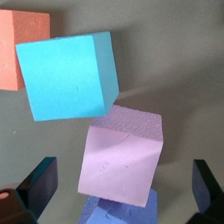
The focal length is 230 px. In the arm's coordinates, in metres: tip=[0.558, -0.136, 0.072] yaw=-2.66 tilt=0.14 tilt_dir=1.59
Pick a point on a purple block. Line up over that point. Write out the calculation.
Purple block: pixel (120, 210)
Where the gripper would land: (128, 155)
Error right in the picture: about -0.011 m
Error up in the picture: about -0.063 m
Picture right, in the arm's axes = (cos(yaw), sin(yaw)) = (cos(-2.66), sin(-2.66)) = (-0.886, -0.463)
Picture up, in the arm's axes = (-sin(yaw), cos(yaw)) = (0.463, -0.886)
Move = error right * picture right + error up * picture up = -0.011 * (-0.886, -0.463) + (-0.063) * (0.463, -0.886) = (-0.019, 0.061) m
Target = tip + move = (0.558, -0.136) + (-0.019, 0.061) = (0.539, -0.075) m
Length of the move = sqrt((-0.019)^2 + 0.061^2) = 0.064 m
Lined up to begin with (within 0.02 m)? 0.064 >= 0.02, so no
